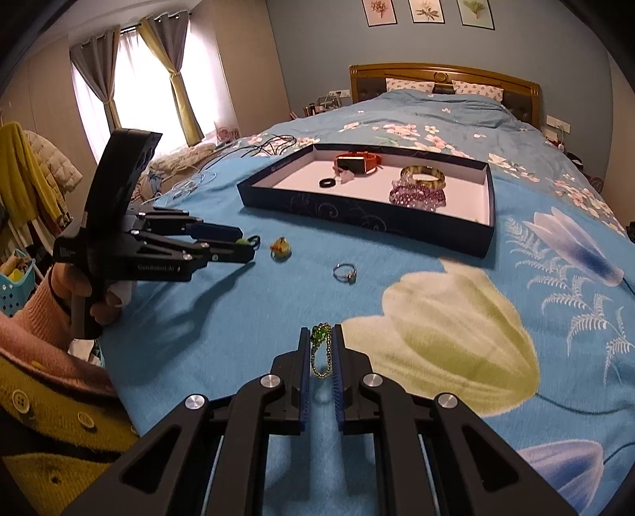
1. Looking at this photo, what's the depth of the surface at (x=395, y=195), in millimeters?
I'd estimate 259mm.
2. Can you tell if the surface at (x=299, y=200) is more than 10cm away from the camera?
Yes.
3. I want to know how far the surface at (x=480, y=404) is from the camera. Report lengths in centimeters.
Estimated at 9.7cm.
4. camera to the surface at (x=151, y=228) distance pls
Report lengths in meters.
Looks like 0.187m.
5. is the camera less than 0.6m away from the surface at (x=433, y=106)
No.
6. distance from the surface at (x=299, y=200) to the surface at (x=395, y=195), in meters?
That's roughly 0.108m.
